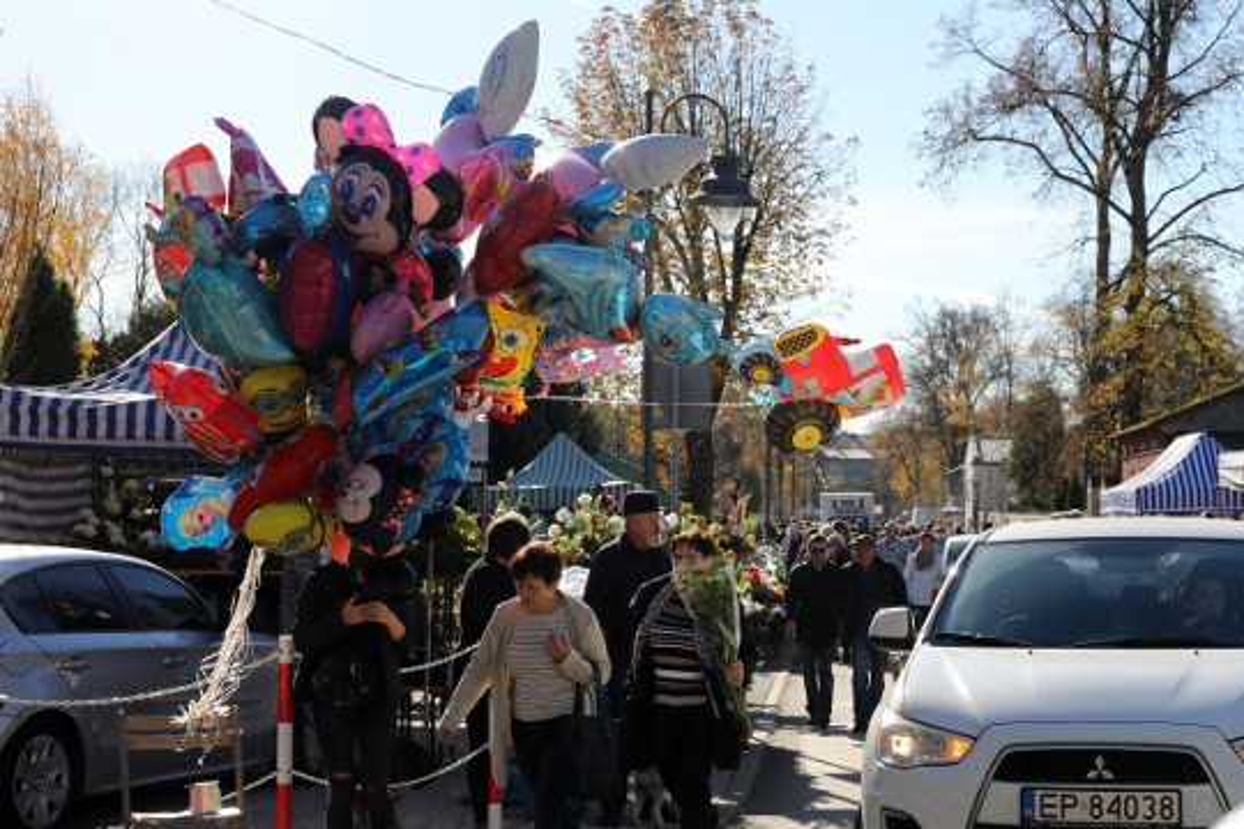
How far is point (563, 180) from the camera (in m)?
10.711
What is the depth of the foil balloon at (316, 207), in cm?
942.2
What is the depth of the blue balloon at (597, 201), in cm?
1075.8
